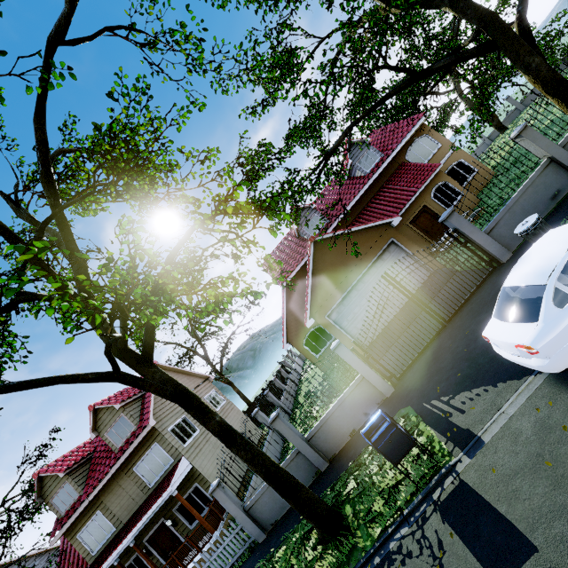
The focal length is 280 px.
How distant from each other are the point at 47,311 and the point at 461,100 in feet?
130

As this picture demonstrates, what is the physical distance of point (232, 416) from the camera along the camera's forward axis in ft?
69.9

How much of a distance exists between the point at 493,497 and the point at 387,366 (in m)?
6.90

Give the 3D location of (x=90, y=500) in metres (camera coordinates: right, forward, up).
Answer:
(-10.42, 15.33, -11.71)

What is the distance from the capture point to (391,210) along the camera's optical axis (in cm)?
1805

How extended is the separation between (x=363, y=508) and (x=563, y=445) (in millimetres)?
4457

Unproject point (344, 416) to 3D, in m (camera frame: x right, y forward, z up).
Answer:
(2.10, 9.81, -4.58)

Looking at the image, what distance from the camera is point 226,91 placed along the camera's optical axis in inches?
413

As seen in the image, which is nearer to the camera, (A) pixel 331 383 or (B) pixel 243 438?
(B) pixel 243 438

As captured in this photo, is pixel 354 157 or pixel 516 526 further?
pixel 354 157

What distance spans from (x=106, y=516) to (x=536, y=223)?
2292cm

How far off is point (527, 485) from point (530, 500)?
0.72ft

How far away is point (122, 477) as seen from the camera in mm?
15352

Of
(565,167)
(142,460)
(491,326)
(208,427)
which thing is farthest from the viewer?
(142,460)

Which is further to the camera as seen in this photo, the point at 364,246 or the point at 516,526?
the point at 364,246

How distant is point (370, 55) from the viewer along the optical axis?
721 centimetres

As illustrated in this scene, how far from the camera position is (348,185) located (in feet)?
71.0

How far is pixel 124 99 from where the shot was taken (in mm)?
6648

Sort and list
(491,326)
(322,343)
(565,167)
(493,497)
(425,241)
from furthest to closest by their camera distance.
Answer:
(322,343) > (425,241) > (565,167) > (491,326) > (493,497)

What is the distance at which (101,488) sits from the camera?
605 inches

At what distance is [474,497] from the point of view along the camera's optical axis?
4.69m

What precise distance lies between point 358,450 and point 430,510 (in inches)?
143

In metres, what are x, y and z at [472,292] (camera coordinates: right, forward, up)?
(6.36, 9.57, -0.28)
